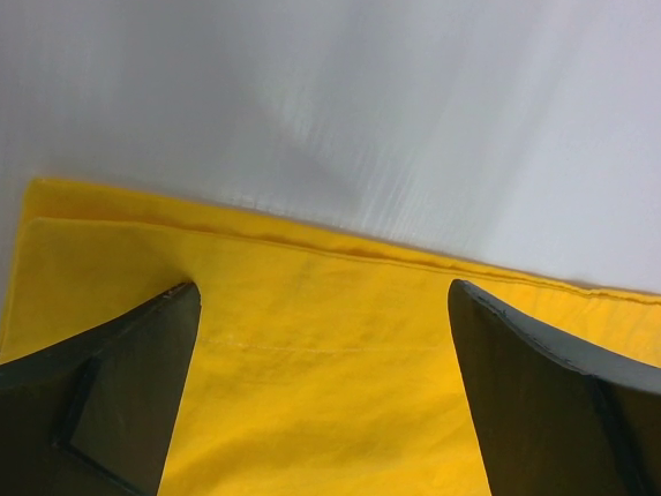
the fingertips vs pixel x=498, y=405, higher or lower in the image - higher
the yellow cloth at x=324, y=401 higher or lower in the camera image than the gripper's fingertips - lower
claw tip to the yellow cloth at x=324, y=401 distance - 2.9 in
